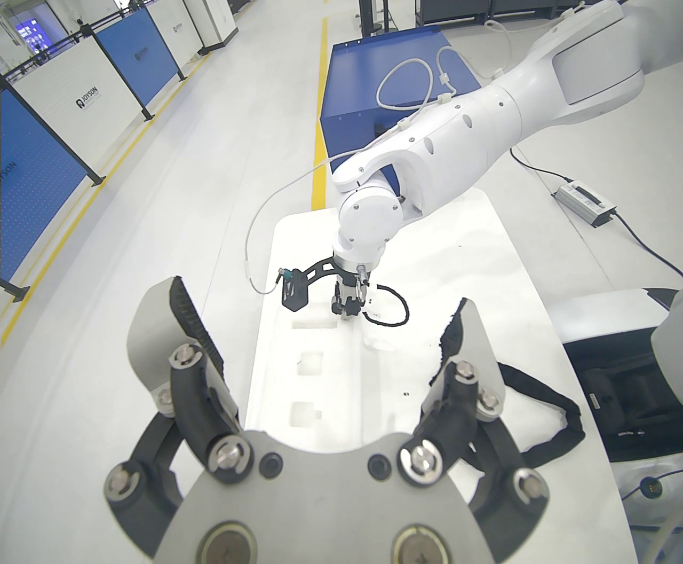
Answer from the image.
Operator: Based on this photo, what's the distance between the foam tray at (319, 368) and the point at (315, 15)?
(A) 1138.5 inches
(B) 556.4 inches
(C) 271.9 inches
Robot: (C) 271.9 inches
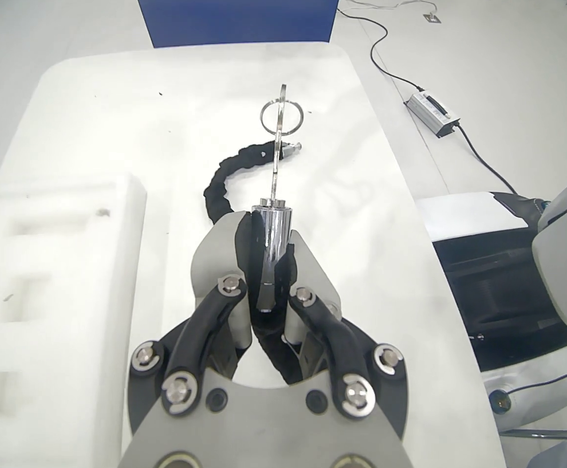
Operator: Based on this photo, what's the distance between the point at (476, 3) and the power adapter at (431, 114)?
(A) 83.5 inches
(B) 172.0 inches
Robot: (A) 83.5 inches
